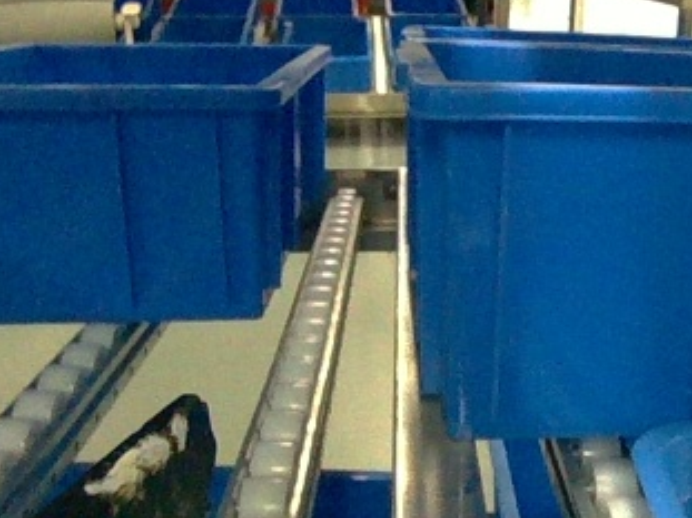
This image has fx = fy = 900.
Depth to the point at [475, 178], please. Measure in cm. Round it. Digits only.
38
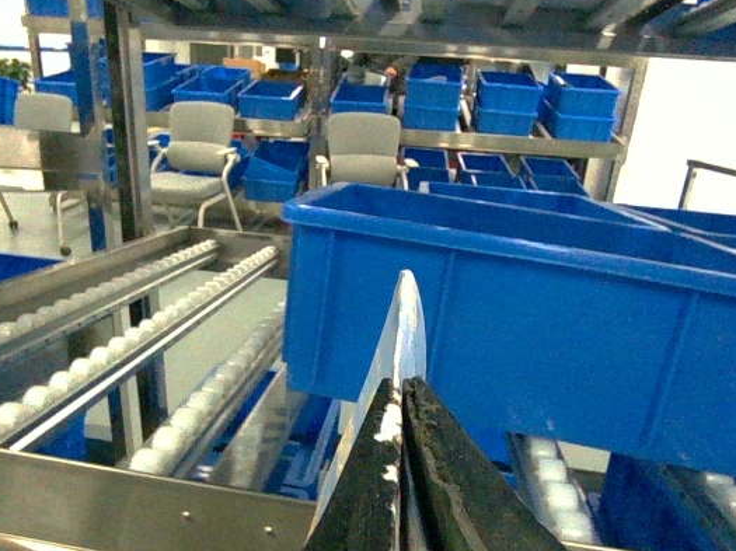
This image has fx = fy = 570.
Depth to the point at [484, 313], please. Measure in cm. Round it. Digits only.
49
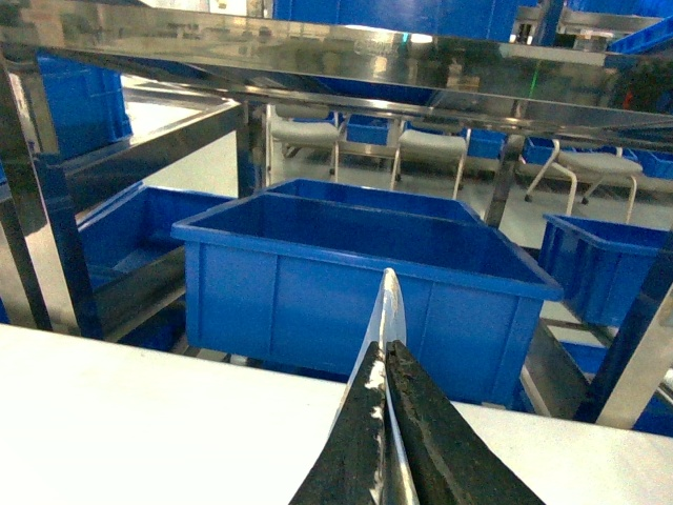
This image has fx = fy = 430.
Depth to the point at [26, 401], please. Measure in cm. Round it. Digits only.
42
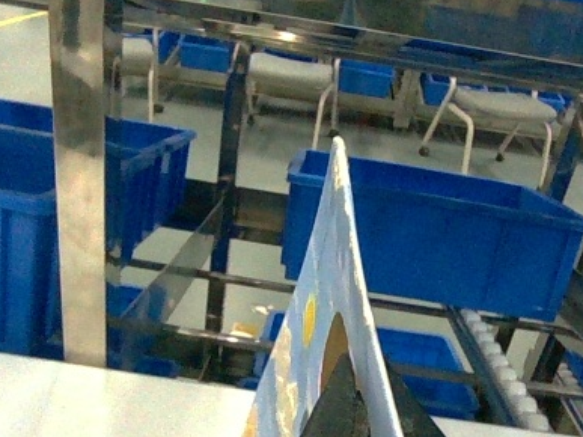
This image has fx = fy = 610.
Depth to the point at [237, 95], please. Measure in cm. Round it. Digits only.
114
